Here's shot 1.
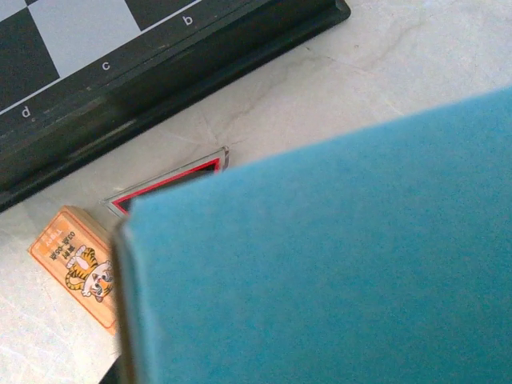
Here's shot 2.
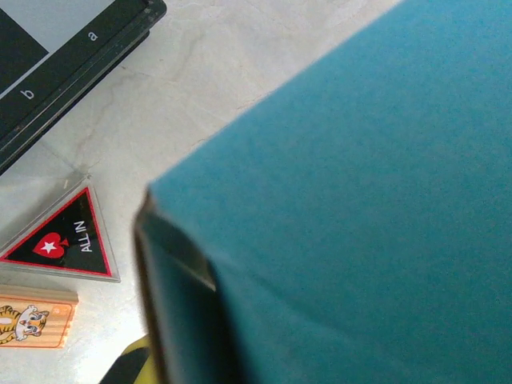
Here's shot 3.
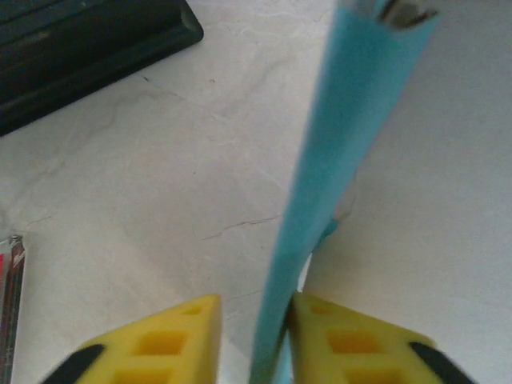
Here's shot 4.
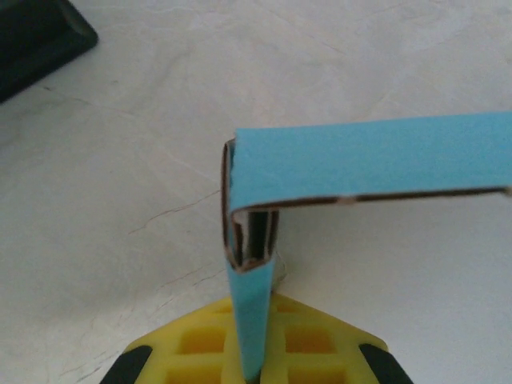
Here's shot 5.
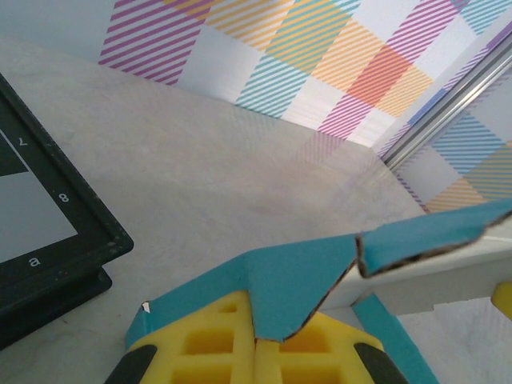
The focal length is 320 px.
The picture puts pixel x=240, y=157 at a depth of 14 in.
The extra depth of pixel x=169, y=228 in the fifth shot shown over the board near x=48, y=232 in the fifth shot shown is 4 in.
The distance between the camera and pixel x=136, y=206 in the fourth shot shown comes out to 5 in.
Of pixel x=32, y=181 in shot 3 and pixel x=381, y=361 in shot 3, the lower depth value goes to pixel x=381, y=361 in shot 3.
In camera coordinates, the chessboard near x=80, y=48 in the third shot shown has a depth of 4 in.
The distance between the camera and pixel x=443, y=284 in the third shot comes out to 5 in.
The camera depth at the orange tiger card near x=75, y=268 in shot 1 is 6 in.
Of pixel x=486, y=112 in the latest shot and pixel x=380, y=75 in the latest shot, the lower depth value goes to pixel x=380, y=75 in the latest shot.
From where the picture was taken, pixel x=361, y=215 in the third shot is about 5 in away.
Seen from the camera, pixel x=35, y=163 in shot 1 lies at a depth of 6 in.
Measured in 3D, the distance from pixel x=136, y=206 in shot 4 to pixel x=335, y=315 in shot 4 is 4 in.
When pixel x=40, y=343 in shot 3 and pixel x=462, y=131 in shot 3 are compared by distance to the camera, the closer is pixel x=40, y=343 in shot 3.
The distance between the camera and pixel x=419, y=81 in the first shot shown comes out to 6 in.
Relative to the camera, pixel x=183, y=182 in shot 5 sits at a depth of 11 in.
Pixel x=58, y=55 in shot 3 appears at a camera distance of 4 in.
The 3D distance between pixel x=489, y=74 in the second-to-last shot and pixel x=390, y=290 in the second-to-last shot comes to 6 in.
